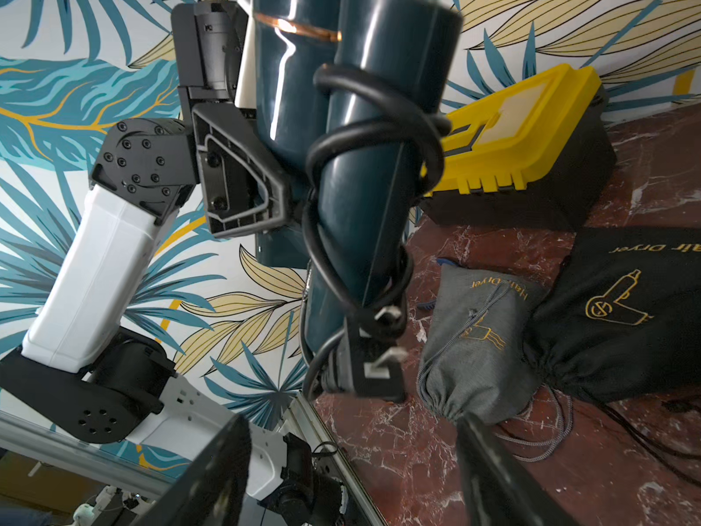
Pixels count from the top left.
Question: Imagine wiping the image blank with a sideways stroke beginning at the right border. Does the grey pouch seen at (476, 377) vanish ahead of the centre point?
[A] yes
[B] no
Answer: [A] yes

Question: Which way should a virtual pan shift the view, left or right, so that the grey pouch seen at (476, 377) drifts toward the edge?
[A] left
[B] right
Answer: [A] left

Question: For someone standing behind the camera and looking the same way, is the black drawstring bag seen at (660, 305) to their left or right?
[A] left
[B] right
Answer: [B] right

